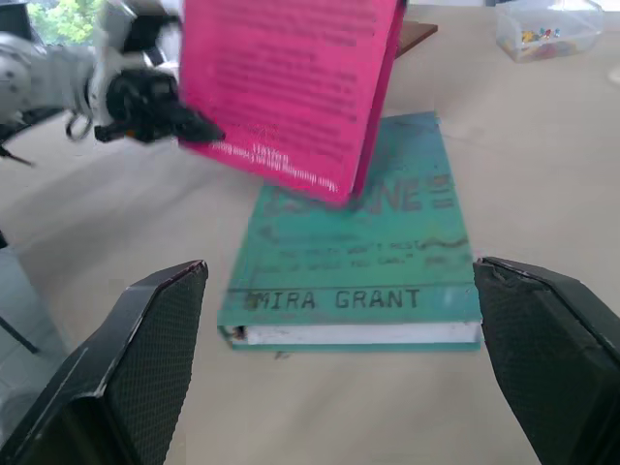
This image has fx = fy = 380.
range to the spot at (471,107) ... 43.6 centimetres
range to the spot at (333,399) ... 23.4 centimetres
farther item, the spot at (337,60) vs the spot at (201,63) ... The spot at (201,63)
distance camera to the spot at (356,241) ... 28.7 centimetres
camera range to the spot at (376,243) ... 28.2 centimetres
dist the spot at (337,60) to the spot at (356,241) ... 13.3 centimetres
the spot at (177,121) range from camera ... 33.4 centimetres
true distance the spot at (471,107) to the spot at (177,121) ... 32.2 centimetres
